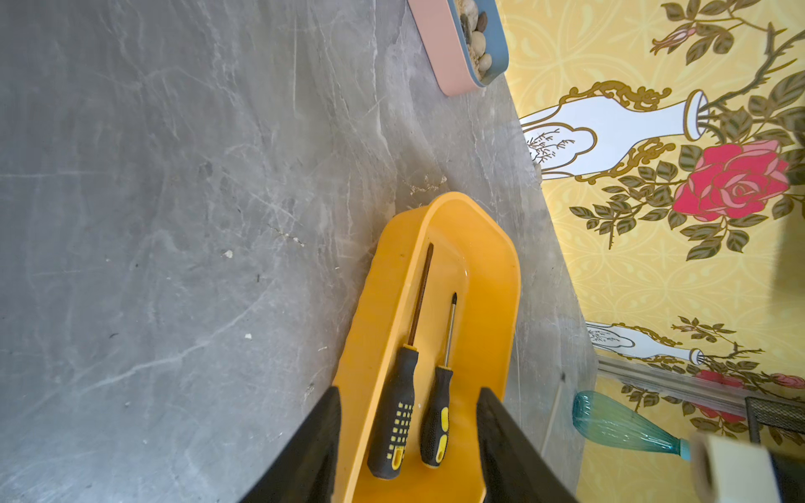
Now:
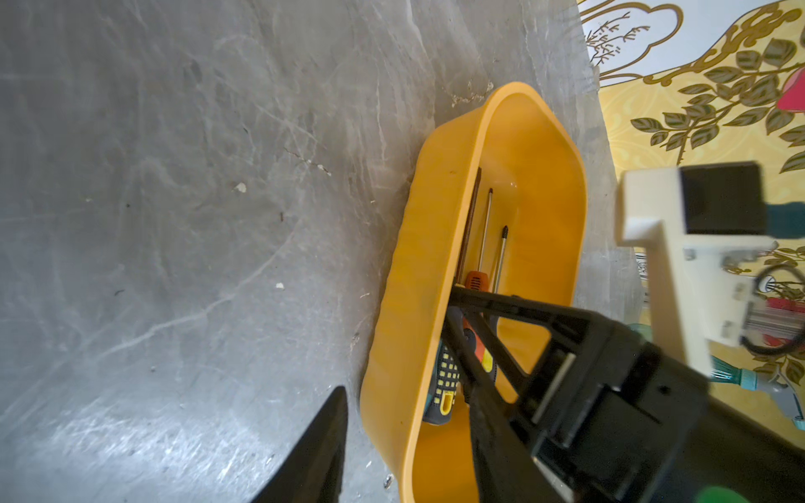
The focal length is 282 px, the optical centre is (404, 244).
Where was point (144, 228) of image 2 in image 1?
[145, 283]
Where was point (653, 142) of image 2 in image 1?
[588, 227]
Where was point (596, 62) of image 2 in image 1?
[538, 160]
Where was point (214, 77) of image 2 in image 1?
[221, 173]
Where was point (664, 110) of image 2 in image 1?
[593, 203]
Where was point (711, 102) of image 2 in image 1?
[626, 200]
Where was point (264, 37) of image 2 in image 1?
[264, 146]
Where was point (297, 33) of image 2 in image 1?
[289, 143]
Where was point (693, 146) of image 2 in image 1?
[619, 233]
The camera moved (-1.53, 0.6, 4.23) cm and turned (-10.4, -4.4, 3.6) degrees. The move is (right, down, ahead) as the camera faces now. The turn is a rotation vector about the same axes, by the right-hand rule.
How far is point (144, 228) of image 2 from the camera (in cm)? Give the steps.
Match in image 1: (145, 283)
Lens distortion: small
With the camera's turn undone = (145, 283) rotated by (10.4, 4.4, -3.6) degrees = (186, 245)
Disparity in x = 186 − 144 = 42 px
Pixels from centre = 186 − 404 = -218 px
Depth = (focal length × move right − pixels from centre × move ahead) ÷ disparity = (282 × (-1.53) − (-218) × 4.23) ÷ 42 = (-431.46 − (-922.14)) ÷ 42 = 490.68 ÷ 42 = 11.7 cm
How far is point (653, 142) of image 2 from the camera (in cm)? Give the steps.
Match in image 1: (588, 227)
Lens distortion: small
With the camera's turn undone = (588, 227) rotated by (10.4, 4.4, -3.6) degrees = (624, 158)
Disparity in x = 624 − 653 = -29 px
Pixels from centre = 624 − 404 = 220 px
Depth = (focal length × move right − pixels from centre × move ahead) ÷ disparity = (282 × (-1.53) − 220 × 4.23) ÷ (-29) = (-431.46 − 930.6) ÷ (-29) = -1362.06 ÷ (-29) = 47.0 cm
